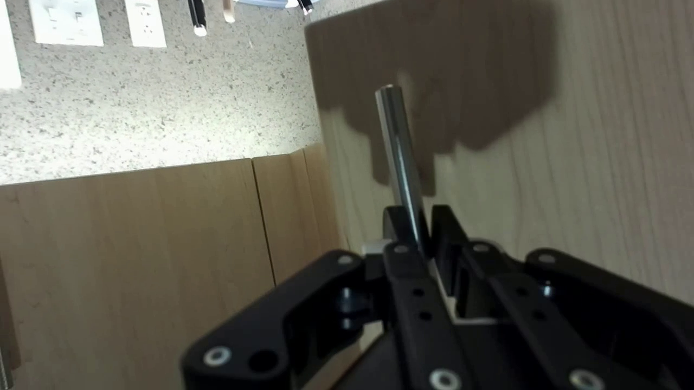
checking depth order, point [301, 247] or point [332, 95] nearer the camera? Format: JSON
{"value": "point [332, 95]"}
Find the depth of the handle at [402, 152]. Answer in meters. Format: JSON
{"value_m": 0.16}
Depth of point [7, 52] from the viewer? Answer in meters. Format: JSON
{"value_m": 0.75}
